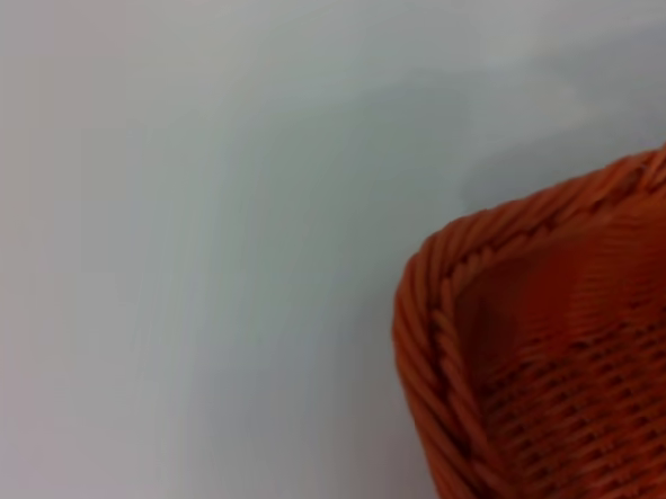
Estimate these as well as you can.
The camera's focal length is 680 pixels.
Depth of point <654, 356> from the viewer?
It's roughly 27.5 cm from the lens.
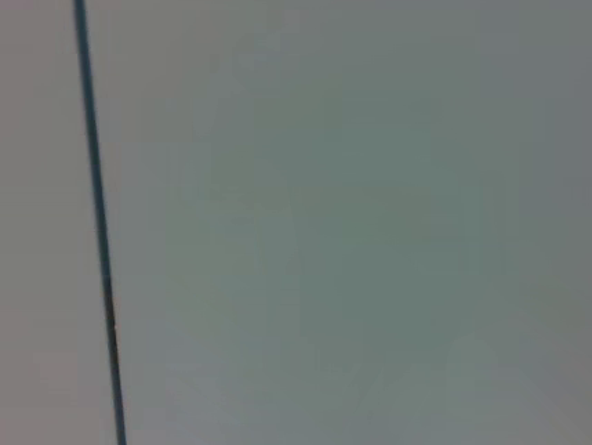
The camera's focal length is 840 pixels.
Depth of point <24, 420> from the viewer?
It's roughly 38.2 cm from the lens.
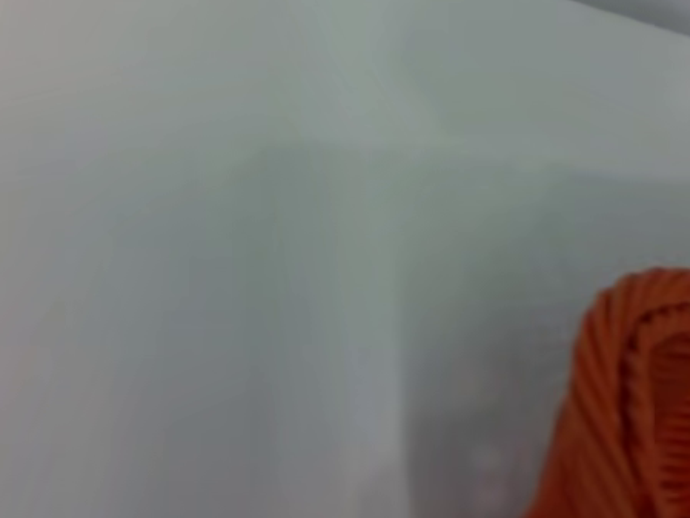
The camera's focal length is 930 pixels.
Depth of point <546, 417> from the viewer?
It's roughly 28.1 cm from the lens.
